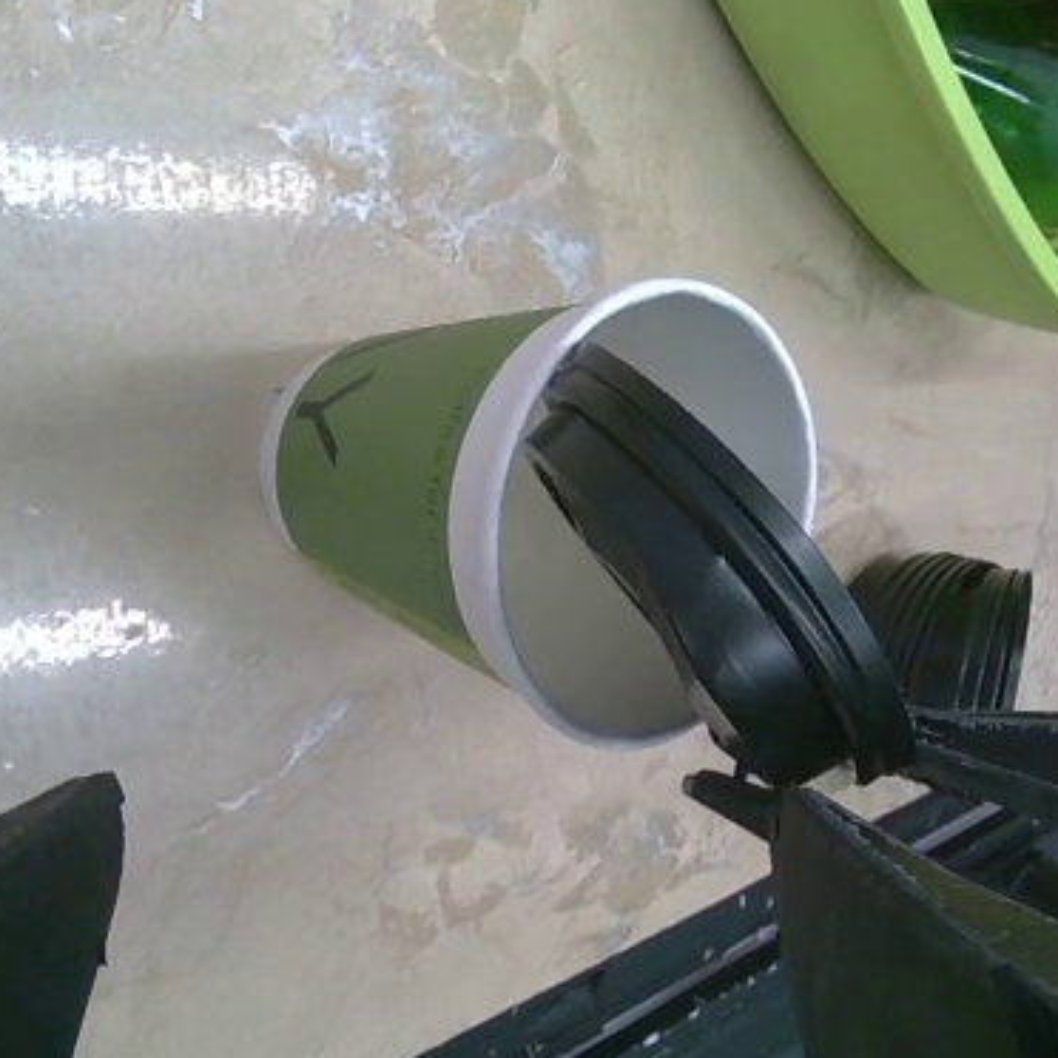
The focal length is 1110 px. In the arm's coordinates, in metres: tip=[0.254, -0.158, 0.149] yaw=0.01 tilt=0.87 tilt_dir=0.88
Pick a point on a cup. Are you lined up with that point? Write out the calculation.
Cup: at (399, 479)
Spot straight below the gripper: (93, 619)
Offset right in the image ≈ 0.031 m
Offset up in the image ≈ 0.037 m
Image right, in the arm's axes = (cos(yaw), sin(yaw)) = (cos(0.01), sin(0.01)) = (1.000, 0.010)
Image up, in the arm's axes = (-sin(yaw), cos(yaw)) = (-0.010, 1.000)
Move = offset right × image right + offset up × image up = 0.031 × (1.000, 0.010) + 0.037 × (-0.010, 1.000) = (0.031, 0.037) m
Goal = tip + move = (0.254, -0.158) + (0.031, 0.037) = (0.285, -0.121) m
Length of the move = √(0.031² + 0.037²) = 0.048 m
Lined up (within 0.02 m)? 0.048 ≥ 0.02, so no
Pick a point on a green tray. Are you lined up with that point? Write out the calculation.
Green tray: at (829, 12)
Spot straight below the gripper: (93, 619)
Offset right in the image ≈ 0.184 m
Offset up in the image ≈ 0.150 m
Image right, in the arm's axes = (cos(yaw), sin(yaw)) = (cos(0.01), sin(0.01)) = (1.000, 0.010)
Image up, in the arm's axes = (-sin(yaw), cos(yaw)) = (-0.010, 1.000)
Move = offset right × image right + offset up × image up = 0.184 × (1.000, 0.010) + 0.150 × (-0.010, 1.000) = (0.182, 0.152) m
Goal = tip + move = (0.254, -0.158) + (0.182, 0.152) = (0.436, -0.006) m
Length of the move = √(0.182² + 0.152²) = 0.237 m
Lined up (within 0.02 m)? 0.237 ≥ 0.02, so no
